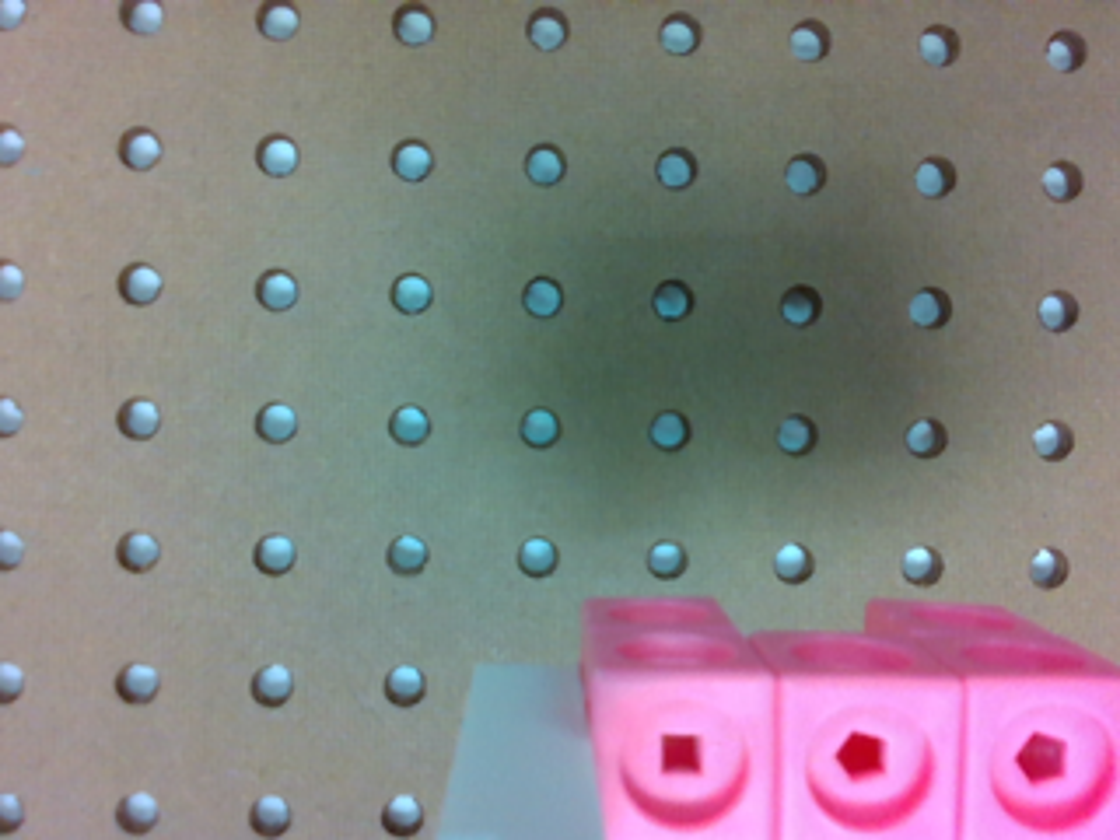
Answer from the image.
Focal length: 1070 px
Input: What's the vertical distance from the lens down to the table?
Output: It's 20.1 centimetres up.
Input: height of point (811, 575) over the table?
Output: It's 0.0 centimetres up.
